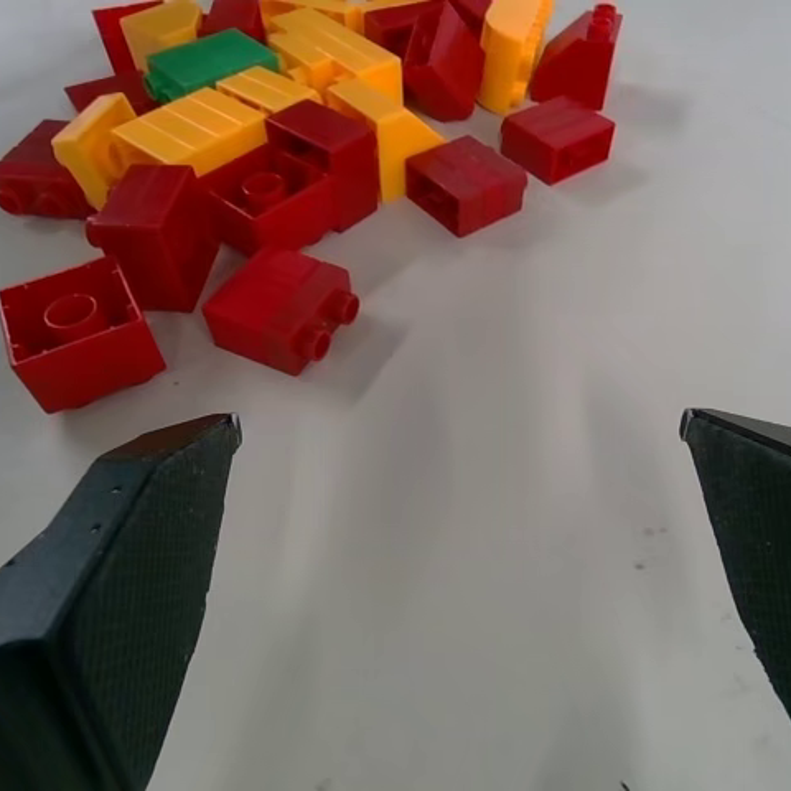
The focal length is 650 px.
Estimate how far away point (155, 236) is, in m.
0.17
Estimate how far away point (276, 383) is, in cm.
17.2
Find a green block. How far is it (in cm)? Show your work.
Location: (191, 66)
Endpoints: (146, 80), (265, 46)
Size in pixels = √((265 - 146)² + (80 - 46)²) = 124 px
Physical size ≈ 4.3 cm
Distance from the camera = focal length × physical size / size in pixels = 650 × 4.3 / 124 = 22.5 cm
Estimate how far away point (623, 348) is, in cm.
18.2
